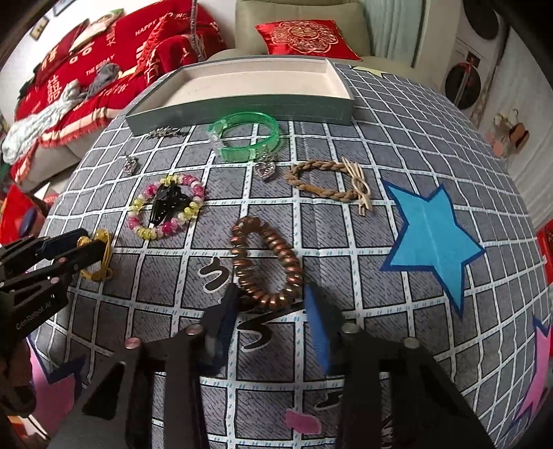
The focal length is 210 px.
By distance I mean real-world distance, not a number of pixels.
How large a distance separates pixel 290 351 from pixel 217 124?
0.722 feet

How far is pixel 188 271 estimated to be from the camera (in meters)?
0.137

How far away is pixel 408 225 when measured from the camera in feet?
0.483

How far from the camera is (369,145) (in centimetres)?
19.4

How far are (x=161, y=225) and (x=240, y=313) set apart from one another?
8.9 centimetres

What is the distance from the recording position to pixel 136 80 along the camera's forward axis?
2.193ft

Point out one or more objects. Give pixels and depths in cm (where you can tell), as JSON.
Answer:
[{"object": "open grey tray", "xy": [242, 104], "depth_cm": 19.9}, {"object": "braided rope bracelet", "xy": [325, 180]}, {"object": "green bangle", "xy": [247, 136]}, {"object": "brown coil bracelet", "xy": [266, 263]}]

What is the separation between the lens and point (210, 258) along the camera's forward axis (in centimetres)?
14.1

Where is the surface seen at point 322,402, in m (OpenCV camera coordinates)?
(0.030, 0.098, 0.094)

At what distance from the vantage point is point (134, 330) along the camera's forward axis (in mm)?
116

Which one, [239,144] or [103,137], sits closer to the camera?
[239,144]

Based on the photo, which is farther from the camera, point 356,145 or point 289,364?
point 356,145

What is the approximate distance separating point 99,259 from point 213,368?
0.140 metres

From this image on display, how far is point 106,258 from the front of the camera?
13.2cm

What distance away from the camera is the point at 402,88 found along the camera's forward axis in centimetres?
30.5

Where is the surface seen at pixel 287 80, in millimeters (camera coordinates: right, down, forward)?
(27, -253, 279)

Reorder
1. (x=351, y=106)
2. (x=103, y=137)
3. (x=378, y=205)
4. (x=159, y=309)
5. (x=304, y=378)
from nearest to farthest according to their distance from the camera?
(x=304, y=378) < (x=159, y=309) < (x=378, y=205) < (x=351, y=106) < (x=103, y=137)

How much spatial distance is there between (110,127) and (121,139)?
6.7 centimetres
